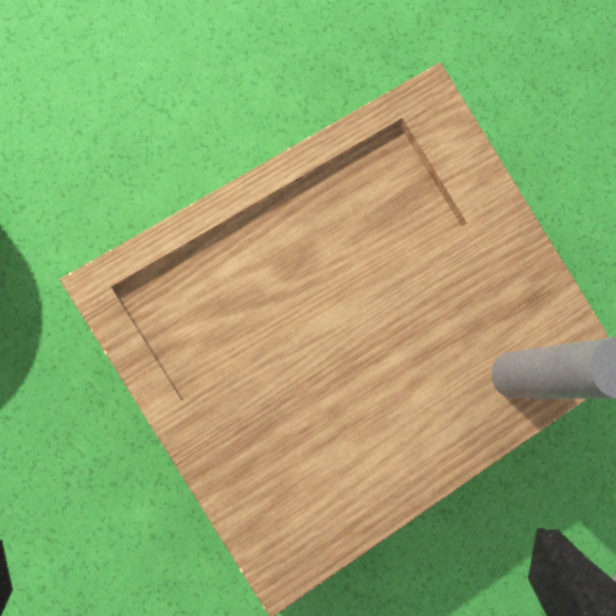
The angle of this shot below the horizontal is 77 degrees.
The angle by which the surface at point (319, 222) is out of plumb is 90 degrees.
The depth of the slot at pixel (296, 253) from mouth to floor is 5 mm.
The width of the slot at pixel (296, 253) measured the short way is 48 mm.
